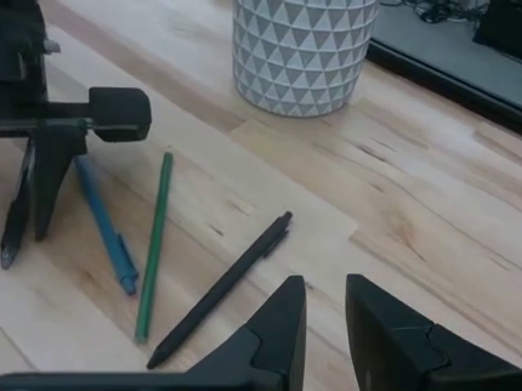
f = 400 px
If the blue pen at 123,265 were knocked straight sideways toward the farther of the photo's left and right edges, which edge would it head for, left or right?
Right
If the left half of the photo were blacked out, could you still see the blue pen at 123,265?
No
